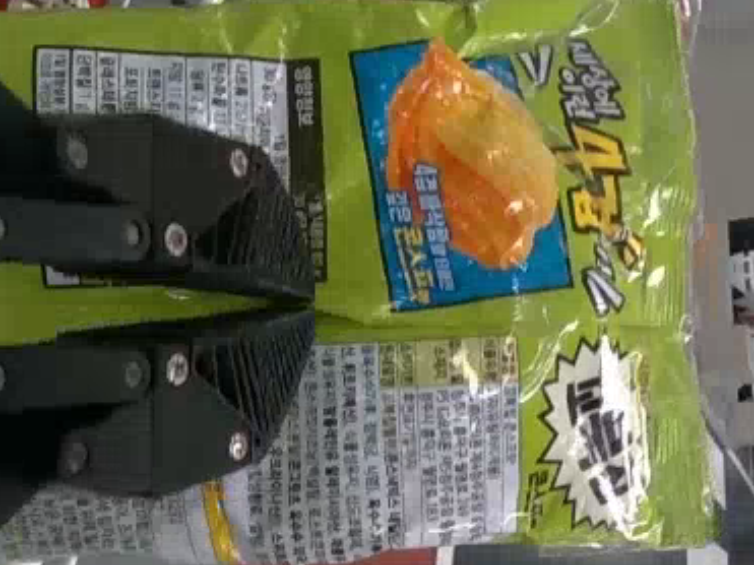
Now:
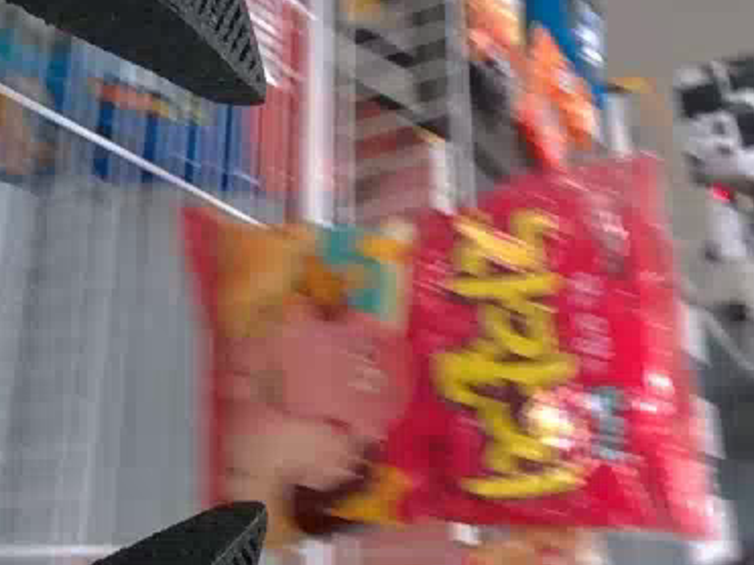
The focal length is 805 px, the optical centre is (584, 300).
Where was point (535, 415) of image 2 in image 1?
out of view
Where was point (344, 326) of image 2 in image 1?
out of view
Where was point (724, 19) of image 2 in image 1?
out of view
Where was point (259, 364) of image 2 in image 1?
out of view
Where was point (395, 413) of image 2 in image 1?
out of view
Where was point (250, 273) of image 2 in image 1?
out of view
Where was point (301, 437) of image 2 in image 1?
out of view
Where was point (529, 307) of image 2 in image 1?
out of view
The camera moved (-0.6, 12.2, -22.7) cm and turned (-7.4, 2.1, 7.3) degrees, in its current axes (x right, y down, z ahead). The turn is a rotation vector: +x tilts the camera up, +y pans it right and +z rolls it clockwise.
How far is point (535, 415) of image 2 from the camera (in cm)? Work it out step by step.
Match in image 1: out of view, so can't triangulate
Depth by eye ≈ 33.4 cm
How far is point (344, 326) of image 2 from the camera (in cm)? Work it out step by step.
Match in image 1: out of view, so can't triangulate
Depth by eye ≈ 33.6 cm
